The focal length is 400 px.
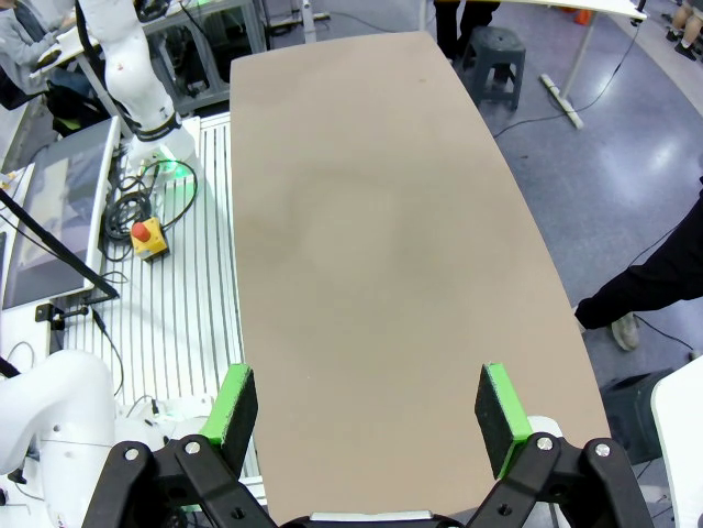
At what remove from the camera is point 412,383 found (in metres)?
0.632

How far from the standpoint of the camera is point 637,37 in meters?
2.595

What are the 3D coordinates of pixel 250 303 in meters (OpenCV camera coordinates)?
(-0.186, 0.051, 0.703)

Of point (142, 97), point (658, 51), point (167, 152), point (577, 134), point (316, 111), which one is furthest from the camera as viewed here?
point (658, 51)

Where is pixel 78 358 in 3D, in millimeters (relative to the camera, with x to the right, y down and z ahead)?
(-341, 103, 402)

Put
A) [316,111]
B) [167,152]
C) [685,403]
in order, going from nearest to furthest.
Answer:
[685,403] → [316,111] → [167,152]

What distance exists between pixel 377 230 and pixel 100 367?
0.533 metres

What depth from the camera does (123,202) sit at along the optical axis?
3.152 feet

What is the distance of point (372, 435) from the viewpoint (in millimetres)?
599

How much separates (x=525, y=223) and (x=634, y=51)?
3354mm

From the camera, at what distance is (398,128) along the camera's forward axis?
868mm

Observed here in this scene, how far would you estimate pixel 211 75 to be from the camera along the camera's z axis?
195.7 cm

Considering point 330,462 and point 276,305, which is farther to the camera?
point 276,305

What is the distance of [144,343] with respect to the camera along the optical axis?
818mm

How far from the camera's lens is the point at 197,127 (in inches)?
42.73

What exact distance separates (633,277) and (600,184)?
1052 millimetres

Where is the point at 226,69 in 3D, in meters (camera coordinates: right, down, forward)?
(-0.778, -1.250, 2.125)

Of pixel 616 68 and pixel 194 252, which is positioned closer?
pixel 194 252

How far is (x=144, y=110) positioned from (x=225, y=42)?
5.198ft

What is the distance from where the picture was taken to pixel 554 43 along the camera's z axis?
2.460 m

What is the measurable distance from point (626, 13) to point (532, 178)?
1037 mm

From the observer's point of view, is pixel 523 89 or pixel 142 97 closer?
pixel 142 97

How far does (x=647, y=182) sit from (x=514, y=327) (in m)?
2.016
